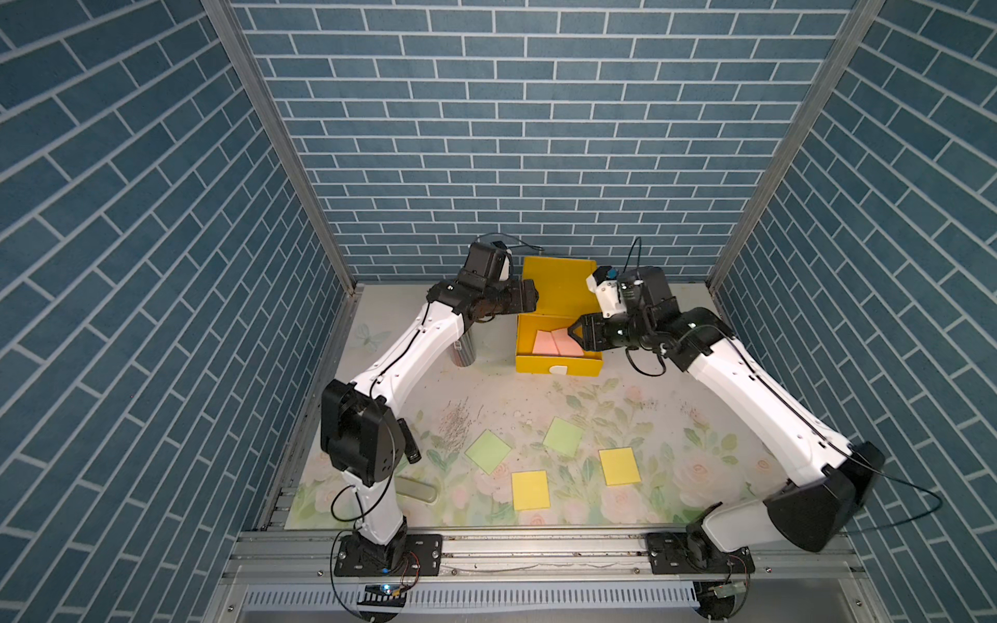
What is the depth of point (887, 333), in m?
0.69
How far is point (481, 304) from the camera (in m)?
0.62
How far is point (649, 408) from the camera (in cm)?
96.5
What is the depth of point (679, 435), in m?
0.92
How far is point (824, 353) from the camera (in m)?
0.83
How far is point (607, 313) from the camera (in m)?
0.67
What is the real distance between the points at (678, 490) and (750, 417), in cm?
45.3
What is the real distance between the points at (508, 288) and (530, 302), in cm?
5.2
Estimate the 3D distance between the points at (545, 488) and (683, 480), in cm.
30.9
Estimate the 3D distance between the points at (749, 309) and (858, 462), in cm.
77.9
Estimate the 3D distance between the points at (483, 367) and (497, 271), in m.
0.43
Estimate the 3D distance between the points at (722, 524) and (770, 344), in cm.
57.9
